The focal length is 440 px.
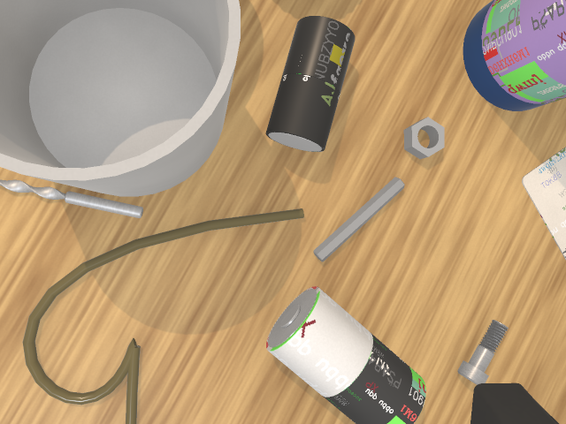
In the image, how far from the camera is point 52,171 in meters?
0.105

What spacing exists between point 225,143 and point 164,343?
9.0cm

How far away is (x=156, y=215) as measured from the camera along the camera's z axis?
0.624ft

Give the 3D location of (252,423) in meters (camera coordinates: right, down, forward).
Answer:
(-0.014, 0.094, 0.196)

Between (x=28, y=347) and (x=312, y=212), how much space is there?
129 millimetres

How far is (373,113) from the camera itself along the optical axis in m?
0.208

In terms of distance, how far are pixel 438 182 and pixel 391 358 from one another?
86mm

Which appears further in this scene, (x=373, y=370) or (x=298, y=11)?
(x=298, y=11)

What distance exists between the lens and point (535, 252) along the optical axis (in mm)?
222

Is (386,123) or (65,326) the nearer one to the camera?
(65,326)

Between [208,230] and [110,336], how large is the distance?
60 mm

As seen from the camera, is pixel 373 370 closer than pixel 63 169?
No

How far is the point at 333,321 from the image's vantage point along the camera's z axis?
17.3cm

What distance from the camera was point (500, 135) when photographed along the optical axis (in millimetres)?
219

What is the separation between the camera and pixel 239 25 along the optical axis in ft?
0.373

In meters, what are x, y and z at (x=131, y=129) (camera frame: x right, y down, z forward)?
(-0.063, -0.034, 0.185)

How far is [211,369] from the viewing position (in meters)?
0.193
